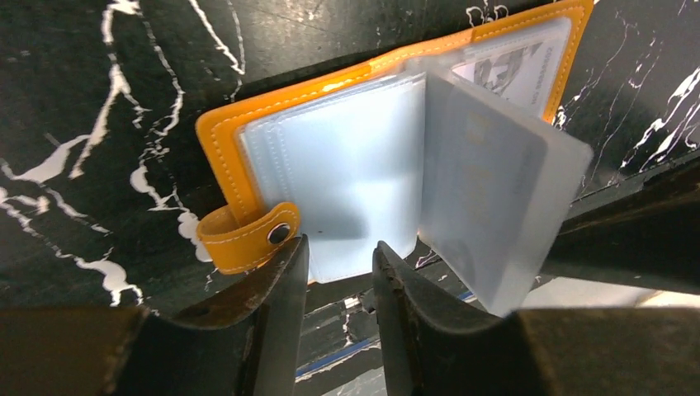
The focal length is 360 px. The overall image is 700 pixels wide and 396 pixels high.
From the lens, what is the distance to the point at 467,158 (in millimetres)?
120

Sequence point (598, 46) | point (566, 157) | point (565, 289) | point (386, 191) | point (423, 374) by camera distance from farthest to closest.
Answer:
point (565, 289) > point (598, 46) > point (386, 191) > point (566, 157) > point (423, 374)

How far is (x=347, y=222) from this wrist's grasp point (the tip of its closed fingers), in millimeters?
10

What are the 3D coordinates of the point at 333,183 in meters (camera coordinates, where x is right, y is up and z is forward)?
(-0.004, 0.007, 0.133)

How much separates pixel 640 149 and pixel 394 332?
0.950ft

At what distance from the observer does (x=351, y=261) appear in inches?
6.71

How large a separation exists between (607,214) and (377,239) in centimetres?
8.8

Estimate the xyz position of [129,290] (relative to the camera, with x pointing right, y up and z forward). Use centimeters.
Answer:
(-8.4, -3.5, 13.8)

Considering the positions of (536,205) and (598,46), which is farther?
(598,46)

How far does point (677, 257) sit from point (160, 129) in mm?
161

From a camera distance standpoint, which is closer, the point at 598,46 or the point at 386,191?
the point at 386,191

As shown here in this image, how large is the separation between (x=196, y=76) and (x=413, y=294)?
0.08 meters

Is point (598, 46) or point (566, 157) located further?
point (598, 46)

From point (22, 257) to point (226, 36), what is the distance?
0.313 feet

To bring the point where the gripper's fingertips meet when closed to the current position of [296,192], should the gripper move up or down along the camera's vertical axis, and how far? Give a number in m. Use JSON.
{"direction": "up", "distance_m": 0.021}

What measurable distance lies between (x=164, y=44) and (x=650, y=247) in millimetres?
151

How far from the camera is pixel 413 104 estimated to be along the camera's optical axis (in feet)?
0.41

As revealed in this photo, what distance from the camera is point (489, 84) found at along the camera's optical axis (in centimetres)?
13.8

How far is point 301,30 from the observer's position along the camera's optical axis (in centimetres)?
10.6

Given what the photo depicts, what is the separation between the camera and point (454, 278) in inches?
10.55

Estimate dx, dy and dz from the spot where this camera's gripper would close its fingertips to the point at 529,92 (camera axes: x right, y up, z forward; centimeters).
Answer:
(8.1, 6.4, 0.1)

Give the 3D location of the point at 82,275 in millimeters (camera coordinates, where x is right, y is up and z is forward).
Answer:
(-93, -27, 126)

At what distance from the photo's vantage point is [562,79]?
0.16 metres

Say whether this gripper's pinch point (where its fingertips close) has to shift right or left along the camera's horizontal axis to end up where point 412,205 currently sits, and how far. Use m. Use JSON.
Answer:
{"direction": "right", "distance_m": 0.033}

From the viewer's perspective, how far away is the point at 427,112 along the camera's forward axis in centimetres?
13.1

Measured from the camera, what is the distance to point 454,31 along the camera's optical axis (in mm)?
130

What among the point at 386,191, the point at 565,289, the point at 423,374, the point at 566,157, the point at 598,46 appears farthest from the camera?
the point at 565,289
